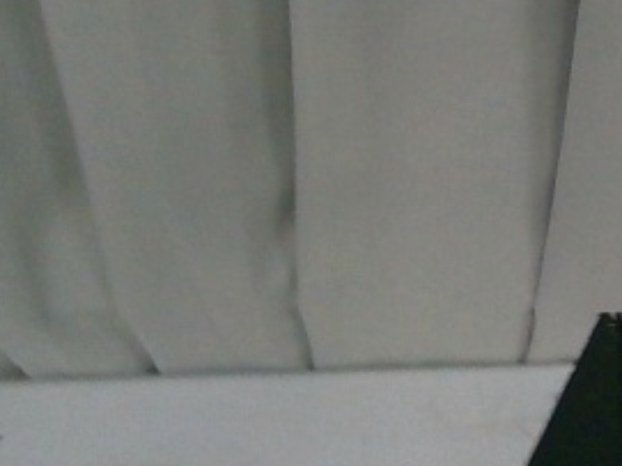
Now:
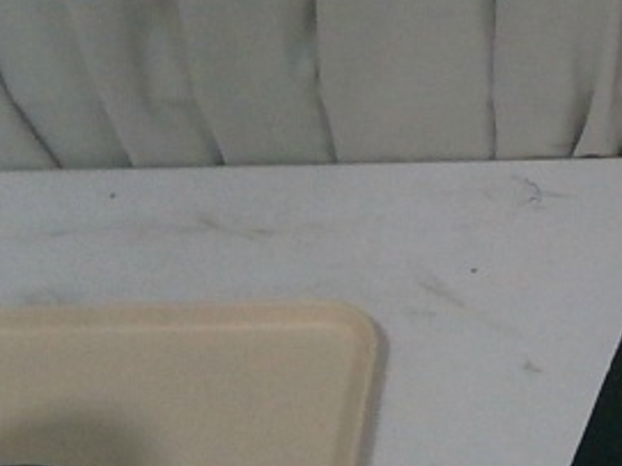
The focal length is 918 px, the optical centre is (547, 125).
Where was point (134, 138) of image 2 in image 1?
[27, 351]
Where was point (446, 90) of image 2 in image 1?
[471, 294]
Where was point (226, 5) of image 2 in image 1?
[162, 202]
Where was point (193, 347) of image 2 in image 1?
out of view
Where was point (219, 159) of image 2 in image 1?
[150, 370]
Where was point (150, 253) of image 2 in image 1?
out of view
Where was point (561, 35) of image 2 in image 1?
out of view
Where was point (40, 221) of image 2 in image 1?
out of view
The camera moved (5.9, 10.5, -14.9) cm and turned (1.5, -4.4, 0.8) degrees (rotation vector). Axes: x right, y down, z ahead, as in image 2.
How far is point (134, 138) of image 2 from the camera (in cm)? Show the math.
In image 1: (27, 351)
Lens distortion: small
With the camera's turn undone = (27, 351) rotated by (-1.5, 4.4, -0.8) degrees = (117, 374)
Parallax in y = 374 - 138 = 236 px
Pixels from centre = 374 - 125 = 249 px
Depth = (focal length * move down - pixels from centre * move ahead) / parallax = (918 * 10.5 - 249 * (-14.9)) / 236 = (9639 - (-3710.1)) / 236 = 13349.1 / 236 = 56.6 cm
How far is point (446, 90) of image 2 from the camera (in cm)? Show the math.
In image 1: (471, 294)
Lens distortion: small
With the camera's turn undone = (471, 294) rotated by (-1.5, 4.4, -0.8) degrees = (544, 319)
Parallax in y = 319 - 90 = 229 px
Pixels from centre = 319 - 125 = 194 px
Depth = (focal length * move down - pixels from centre * move ahead) / parallax = (918 * 10.5 - 194 * (-14.9)) / 229 = (9639 - (-2890.6)) / 229 = 12529.6 / 229 = 54.7 cm
